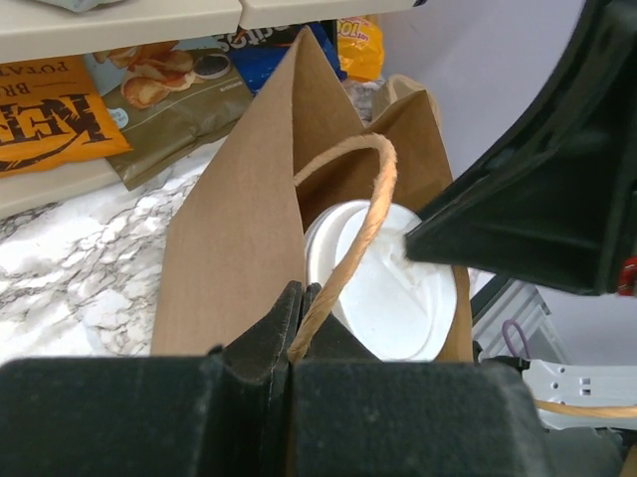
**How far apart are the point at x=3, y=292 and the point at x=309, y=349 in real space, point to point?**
About 15.6 inches, straight-line.

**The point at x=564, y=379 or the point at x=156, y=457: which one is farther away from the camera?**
I think the point at x=564, y=379.

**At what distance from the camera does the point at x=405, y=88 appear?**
Close to 24.1 inches.

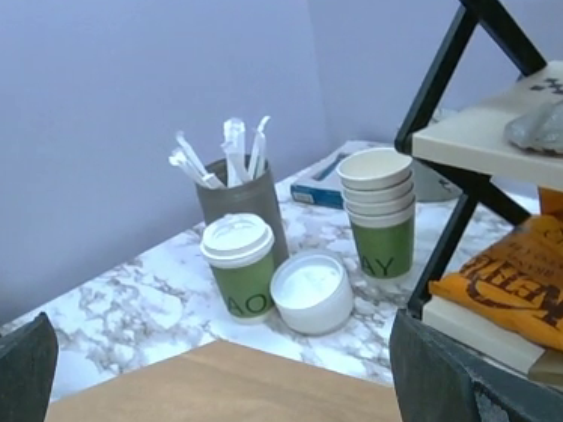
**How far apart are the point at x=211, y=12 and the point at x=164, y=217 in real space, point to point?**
About 13.5 inches, straight-line.

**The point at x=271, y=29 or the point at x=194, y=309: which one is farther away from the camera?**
I think the point at x=271, y=29.

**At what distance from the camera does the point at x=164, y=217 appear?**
Close to 39.6 inches.

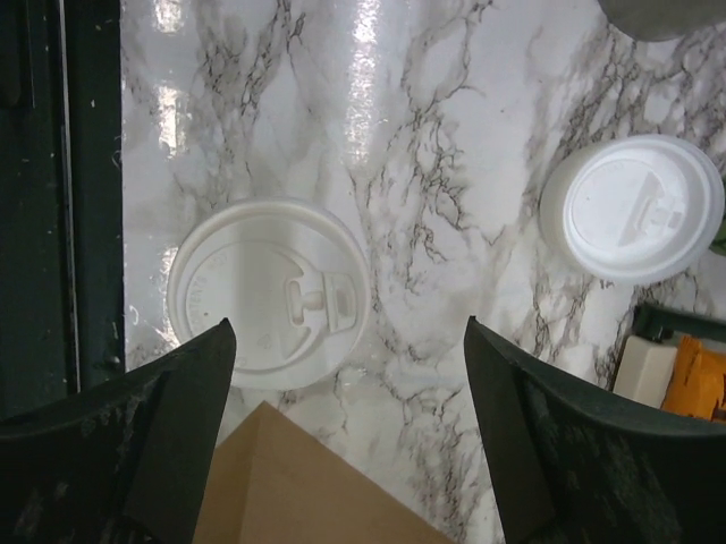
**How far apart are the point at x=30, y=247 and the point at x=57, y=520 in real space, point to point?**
About 10.8 inches, straight-line.

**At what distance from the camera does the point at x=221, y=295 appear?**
Close to 7.3 inches.

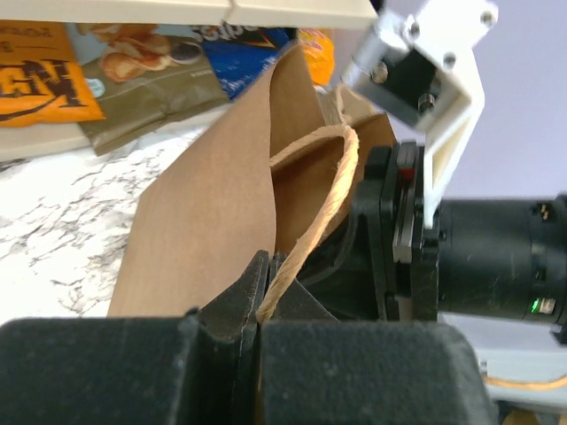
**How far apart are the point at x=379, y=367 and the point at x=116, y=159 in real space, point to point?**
About 18.1 inches, straight-line.

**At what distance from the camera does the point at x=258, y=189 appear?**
Close to 6.7 inches.

